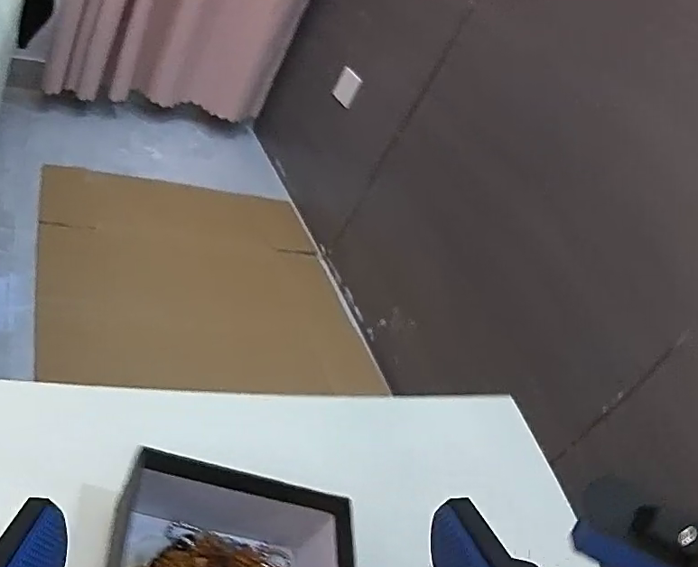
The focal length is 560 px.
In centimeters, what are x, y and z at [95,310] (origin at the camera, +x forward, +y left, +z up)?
(91.9, 45.0, -4.1)

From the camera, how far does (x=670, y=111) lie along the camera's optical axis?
0.71 meters

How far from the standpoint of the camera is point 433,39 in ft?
3.74

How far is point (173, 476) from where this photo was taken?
0.744ft

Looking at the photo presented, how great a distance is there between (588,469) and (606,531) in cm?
68.8

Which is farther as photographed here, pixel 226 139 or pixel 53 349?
pixel 226 139

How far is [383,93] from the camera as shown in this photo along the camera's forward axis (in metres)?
1.27

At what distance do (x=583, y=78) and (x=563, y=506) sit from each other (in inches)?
27.83

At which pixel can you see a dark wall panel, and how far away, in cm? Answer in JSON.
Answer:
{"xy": [601, 134], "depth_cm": 80.7}

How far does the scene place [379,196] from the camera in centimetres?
124.9

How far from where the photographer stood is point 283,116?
5.463 ft

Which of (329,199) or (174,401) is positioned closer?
(174,401)

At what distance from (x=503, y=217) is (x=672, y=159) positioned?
33.5 cm

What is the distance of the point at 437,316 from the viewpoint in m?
1.06

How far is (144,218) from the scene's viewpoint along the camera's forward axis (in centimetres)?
118.9

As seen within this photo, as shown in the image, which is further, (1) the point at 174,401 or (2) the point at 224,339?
(2) the point at 224,339

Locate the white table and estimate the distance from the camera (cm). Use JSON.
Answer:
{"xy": [241, 432], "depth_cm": 32.3}

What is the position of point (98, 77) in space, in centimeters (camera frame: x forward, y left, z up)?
(137.8, 67.1, 60.4)

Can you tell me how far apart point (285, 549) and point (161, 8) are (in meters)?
1.50
